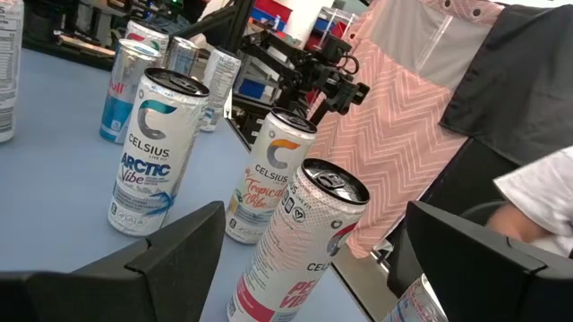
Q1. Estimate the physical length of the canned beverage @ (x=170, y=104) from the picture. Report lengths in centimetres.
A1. 16.3 cm

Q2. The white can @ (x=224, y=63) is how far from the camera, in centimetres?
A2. 56.4 cm

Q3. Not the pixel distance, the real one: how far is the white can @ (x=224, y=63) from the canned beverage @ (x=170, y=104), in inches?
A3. 14.4 in

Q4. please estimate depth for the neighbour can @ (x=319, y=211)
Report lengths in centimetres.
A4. 19.1 cm

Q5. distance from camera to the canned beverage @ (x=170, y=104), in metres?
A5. 0.231 m

